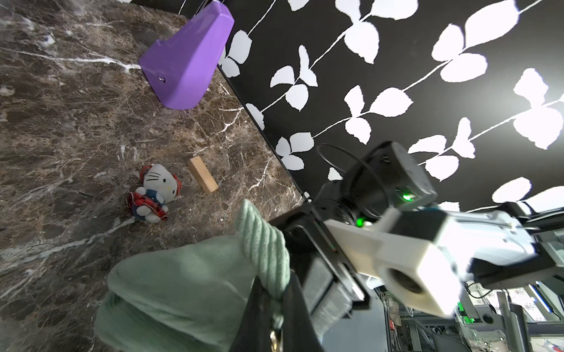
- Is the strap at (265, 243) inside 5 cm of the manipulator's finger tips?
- Yes
